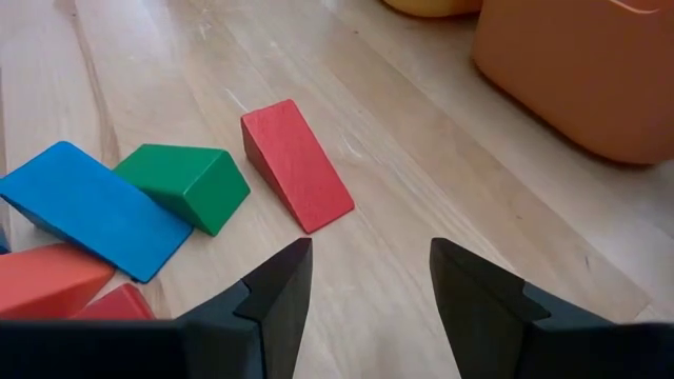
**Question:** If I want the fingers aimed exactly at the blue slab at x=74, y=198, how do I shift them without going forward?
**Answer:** Left by 11.4 cm, up by 0.7 cm

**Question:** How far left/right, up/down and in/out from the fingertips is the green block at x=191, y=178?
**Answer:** Left by 7.2 cm, up by 1.1 cm, forward by 3.8 cm

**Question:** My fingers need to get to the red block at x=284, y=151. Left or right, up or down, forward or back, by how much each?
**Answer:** Left by 3.7 cm, up by 1.6 cm, forward by 6.4 cm

